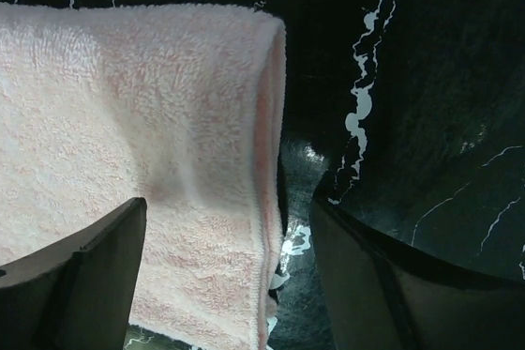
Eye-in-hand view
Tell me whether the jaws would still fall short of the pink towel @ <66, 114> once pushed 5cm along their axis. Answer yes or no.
No.

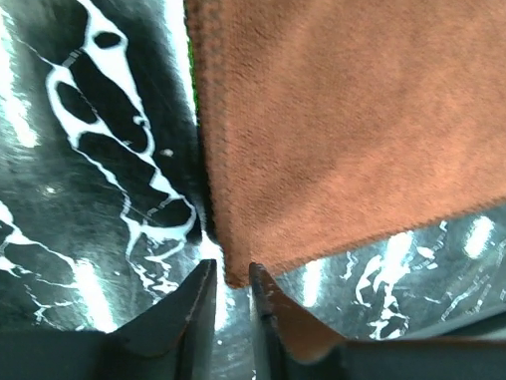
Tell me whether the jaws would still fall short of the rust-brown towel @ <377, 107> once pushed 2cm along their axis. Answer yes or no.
Yes.

